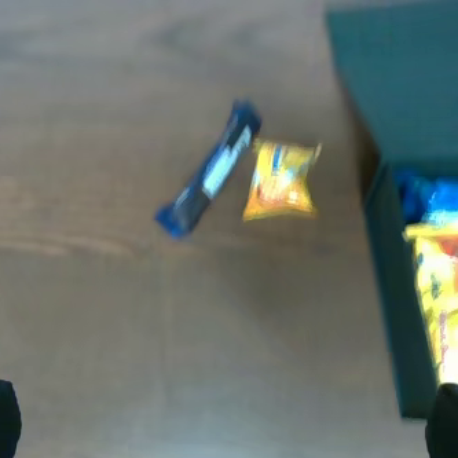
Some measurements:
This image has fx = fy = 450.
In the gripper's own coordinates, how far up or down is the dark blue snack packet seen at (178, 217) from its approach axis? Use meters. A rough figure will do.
0.08 meters down.
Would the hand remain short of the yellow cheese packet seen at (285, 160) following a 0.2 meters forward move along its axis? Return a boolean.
True
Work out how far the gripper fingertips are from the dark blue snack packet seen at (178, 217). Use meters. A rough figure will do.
0.30 meters.
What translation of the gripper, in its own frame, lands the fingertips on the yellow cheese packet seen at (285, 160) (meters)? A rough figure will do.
0.06 meters right, 0.03 meters down, 0.31 meters forward.
